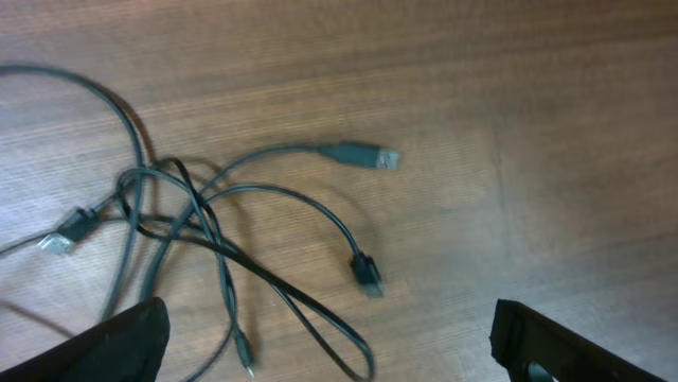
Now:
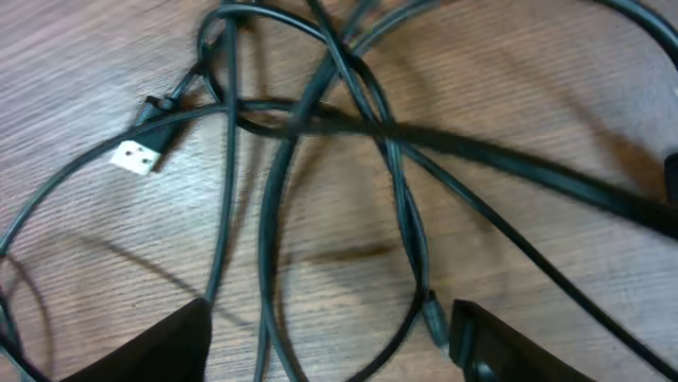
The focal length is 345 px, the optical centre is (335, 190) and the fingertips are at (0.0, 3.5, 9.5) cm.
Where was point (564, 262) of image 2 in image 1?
[314, 316]
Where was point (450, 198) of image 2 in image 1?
[258, 280]
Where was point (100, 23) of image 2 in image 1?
[50, 159]
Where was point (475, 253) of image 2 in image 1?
[270, 310]
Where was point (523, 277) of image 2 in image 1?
[294, 325]
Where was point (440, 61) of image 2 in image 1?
[254, 205]
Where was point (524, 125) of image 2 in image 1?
[295, 241]
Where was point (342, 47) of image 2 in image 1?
[199, 200]
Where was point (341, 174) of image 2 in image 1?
[197, 263]
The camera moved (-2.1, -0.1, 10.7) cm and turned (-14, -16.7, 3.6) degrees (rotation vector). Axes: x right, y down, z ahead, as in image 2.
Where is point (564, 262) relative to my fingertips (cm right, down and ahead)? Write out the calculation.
Same point in image 1: (314, 316)
Lens distortion: small
With the camera's turn undone = (314, 316) rotated by (14, 16.7, -3.6) degrees = (420, 226)
Parallax in x = 420 - 564 = -144 px
Pixels from centre = 420 - 335 = 85 px
Depth = (focal length * move right - pixels from centre * move ahead) / parallax = (345 * (-2.1) - 85 * 10.7) / (-144) = (-724.5 - 909.5) / (-144) = -1634 / (-144) = 11.3 cm
Right of the camera = (x - centre x) * depth / focal length = (564 - 335) * 11.3 / 345 = 7.5 cm
Down from the camera = (y - centre y) * depth / focal length = (262 - 190) * 11.3 / 345 = 2.4 cm
Offset = (right, down, depth) - fingertips = (7.5, 2.4, 11.3) - (0.0, 3.5, 9.5) = (7.5, -1.1, 1.8) cm
Between the fingers? no
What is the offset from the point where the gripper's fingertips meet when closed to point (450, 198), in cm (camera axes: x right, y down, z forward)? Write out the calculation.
Same point in image 1: (258, 280)
Lens distortion: small
With the camera's turn undone = (258, 280) rotated by (14, 16.7, -3.6) degrees = (364, 194)
Parallax in x = 364 - 450 = -86 px
Pixels from centre = 364 - 335 = 29 px
Depth = (focal length * move right - pixels from centre * move ahead) / parallax = (345 * (-2.1) - 29 * 10.7) / (-86) = (-724.5 - 310.3) / (-86) = -1034.8 / (-86) = 12.0 cm
Right of the camera = (x - centre x) * depth / focal length = (450 - 335) * 12.0 / 345 = 4.0 cm
Down from the camera = (y - centre y) * depth / focal length = (198 - 190) * 12.0 / 345 = 0.3 cm
Offset = (right, down, depth) - fingertips = (4.0, 0.3, 12.0) - (0.0, 3.5, 9.5) = (4.0, -3.2, 2.5) cm
Between the fingers? no
